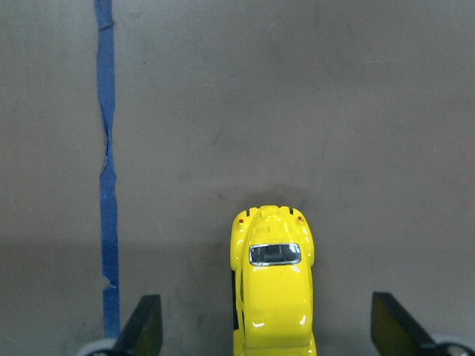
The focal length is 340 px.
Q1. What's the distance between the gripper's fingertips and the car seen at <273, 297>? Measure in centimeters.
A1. Around 1.1 cm.

